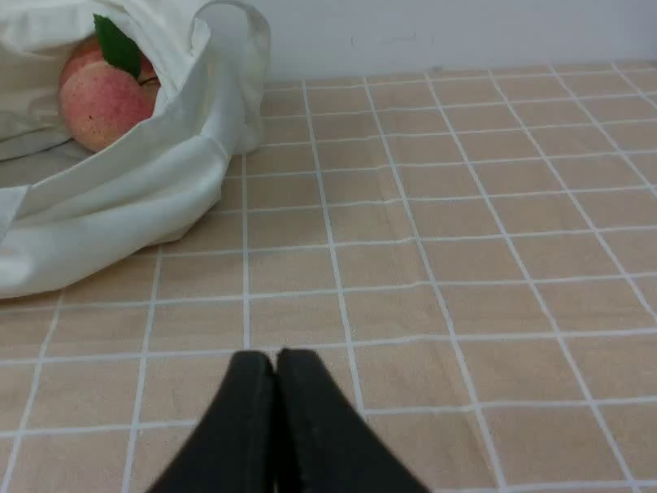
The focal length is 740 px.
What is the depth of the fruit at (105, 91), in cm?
48.2
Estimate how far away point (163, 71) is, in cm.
44.5
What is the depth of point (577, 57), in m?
0.60
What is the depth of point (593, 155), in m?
0.49
